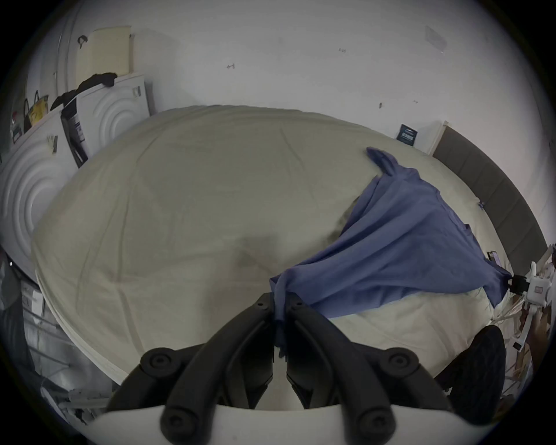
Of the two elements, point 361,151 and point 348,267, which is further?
point 361,151

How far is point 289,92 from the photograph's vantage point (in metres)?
0.80

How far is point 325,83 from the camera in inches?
28.62

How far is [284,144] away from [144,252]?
0.41 m

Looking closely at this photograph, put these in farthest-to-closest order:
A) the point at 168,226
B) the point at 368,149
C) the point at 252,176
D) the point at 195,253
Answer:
the point at 368,149
the point at 252,176
the point at 168,226
the point at 195,253

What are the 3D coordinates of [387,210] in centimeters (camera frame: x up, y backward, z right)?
(2.3, -25.7, 20.0)

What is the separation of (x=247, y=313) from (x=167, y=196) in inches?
10.41

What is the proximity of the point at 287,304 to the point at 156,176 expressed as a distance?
36.3cm

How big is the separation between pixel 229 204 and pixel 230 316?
163mm

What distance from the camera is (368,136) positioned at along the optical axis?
64.6 centimetres

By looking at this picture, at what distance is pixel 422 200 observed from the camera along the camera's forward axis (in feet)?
0.91

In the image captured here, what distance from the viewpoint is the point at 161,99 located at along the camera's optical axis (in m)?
0.77

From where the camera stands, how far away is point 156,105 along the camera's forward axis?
791 millimetres

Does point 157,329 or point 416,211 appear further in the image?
point 416,211

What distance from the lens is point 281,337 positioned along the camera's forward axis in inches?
3.35

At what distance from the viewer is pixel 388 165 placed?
1.246 ft

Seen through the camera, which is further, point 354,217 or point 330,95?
point 330,95

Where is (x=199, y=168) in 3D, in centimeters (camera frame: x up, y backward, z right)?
(11.6, -31.1, -16.6)

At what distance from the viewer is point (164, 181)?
27.4cm

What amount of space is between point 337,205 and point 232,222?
0.18 metres

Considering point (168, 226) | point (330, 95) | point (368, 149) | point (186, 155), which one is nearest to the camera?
point (168, 226)

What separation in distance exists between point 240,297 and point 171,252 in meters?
0.11

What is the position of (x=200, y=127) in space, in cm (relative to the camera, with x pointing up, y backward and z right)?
(33.9, -47.9, -27.4)
